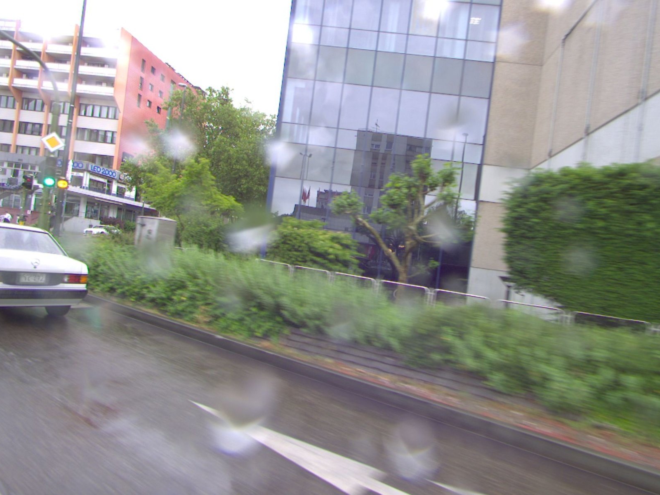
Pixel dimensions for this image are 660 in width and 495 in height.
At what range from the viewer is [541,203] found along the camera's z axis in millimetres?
8550

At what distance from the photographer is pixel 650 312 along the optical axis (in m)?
7.37

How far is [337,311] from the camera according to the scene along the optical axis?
599 cm

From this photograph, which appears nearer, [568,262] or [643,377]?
[643,377]

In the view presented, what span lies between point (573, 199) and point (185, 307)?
25.7 feet

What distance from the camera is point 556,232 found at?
827 centimetres

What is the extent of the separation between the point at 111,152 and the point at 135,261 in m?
65.9

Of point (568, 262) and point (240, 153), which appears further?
point (240, 153)

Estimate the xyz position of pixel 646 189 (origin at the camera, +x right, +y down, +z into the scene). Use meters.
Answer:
(6.07, -1.07, 7.47)

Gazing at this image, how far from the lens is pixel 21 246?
7.07 m

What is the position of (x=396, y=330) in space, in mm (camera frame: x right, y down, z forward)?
(942, 1143, 5720)

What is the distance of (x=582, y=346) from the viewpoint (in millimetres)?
4409

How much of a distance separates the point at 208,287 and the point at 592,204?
24.8ft

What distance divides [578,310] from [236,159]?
31163 millimetres

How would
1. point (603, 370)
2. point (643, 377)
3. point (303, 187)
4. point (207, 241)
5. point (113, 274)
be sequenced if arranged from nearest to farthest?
point (643, 377) → point (603, 370) → point (113, 274) → point (207, 241) → point (303, 187)

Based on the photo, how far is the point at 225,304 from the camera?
268 inches

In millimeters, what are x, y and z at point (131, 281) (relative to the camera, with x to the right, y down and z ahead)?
(-3850, 649, 8182)

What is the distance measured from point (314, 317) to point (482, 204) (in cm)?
1478

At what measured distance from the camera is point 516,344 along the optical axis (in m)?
4.86

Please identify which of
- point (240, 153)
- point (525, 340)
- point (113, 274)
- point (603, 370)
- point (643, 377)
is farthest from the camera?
point (240, 153)

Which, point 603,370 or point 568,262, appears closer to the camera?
point 603,370

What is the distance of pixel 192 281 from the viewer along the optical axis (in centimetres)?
769

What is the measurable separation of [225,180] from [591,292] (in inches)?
1293
